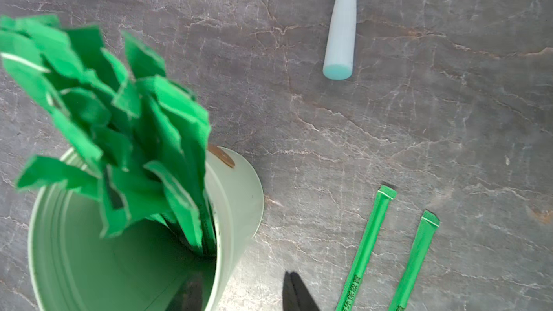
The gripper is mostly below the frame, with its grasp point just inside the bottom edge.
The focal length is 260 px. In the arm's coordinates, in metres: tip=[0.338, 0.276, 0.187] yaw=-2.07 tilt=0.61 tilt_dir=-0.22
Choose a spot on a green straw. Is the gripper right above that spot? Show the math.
Green straw: pixel (430, 222)
Where the gripper would land: (273, 216)
Offset right in the image ≈ 0.139 m
Offset up in the image ≈ 0.000 m
Image right, in the arm's axes = (cos(yaw), sin(yaw)) = (cos(-2.07), sin(-2.07)) = (-0.479, -0.878)
Image up, in the arm's axes = (-sin(yaw), cos(yaw)) = (0.878, -0.479)
Move = offset right × image right + offset up × image up = 0.139 × (-0.479, -0.878) + 0.000 × (0.878, -0.479) = (-0.067, -0.122) m
Target = tip + move = (0.338, 0.276) + (-0.067, -0.122) = (0.271, 0.154) m
Distance to move = √((-0.067)² + (-0.122)²) = 0.139 m
Lined up (within 0.02 m)? 0.139 ≥ 0.02, so no
